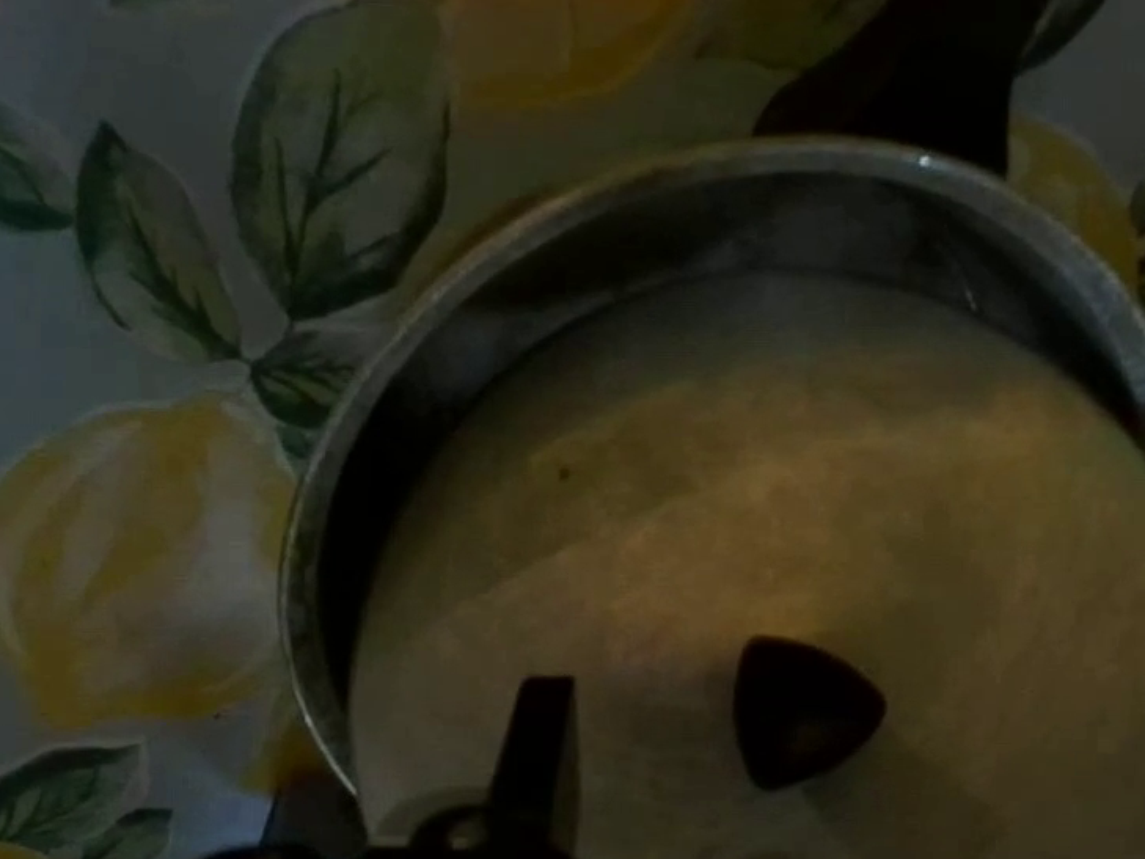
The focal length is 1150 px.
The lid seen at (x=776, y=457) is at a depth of 20 centimetres.
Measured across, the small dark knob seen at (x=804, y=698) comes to 2 centimetres.
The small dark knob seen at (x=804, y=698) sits 16 centimetres from the camera.
